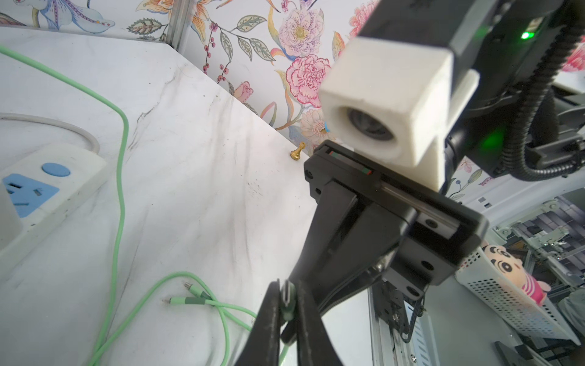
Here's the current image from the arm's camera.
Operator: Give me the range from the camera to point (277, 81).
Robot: 631 mm
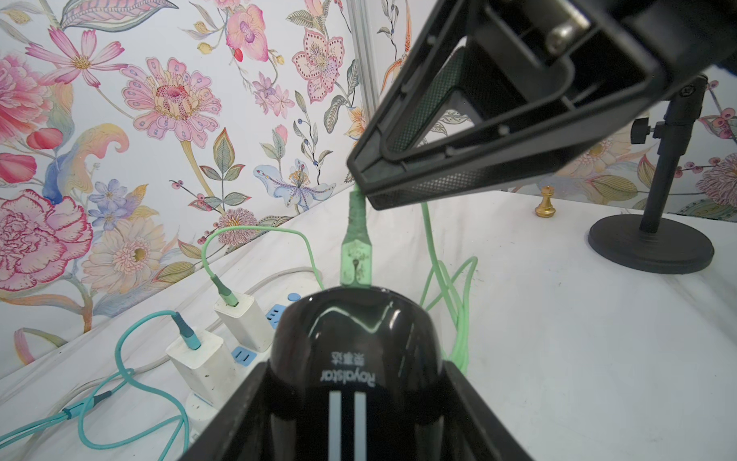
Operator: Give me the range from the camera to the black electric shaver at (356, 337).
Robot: 71 mm
